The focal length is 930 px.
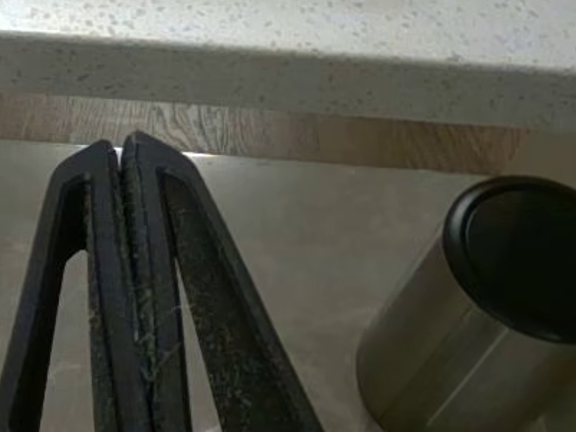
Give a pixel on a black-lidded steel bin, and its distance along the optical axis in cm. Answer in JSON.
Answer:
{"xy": [497, 319], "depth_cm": 101.1}

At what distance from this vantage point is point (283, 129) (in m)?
1.51

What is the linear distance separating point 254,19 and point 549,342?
26.99 inches

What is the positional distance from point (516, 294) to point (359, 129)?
0.58m

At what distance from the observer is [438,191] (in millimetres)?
1505

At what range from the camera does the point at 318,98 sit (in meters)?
0.42

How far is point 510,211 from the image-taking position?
42.72 inches

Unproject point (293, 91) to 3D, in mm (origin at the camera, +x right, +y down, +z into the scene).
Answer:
(1, -54, 415)

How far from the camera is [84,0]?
398 millimetres

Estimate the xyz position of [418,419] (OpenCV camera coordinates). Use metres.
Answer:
(0.149, 0.247, 1.200)

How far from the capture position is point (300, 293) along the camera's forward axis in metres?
1.35

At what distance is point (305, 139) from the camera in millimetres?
1511

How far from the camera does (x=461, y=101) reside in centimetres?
42.9

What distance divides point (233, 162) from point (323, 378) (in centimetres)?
37.4
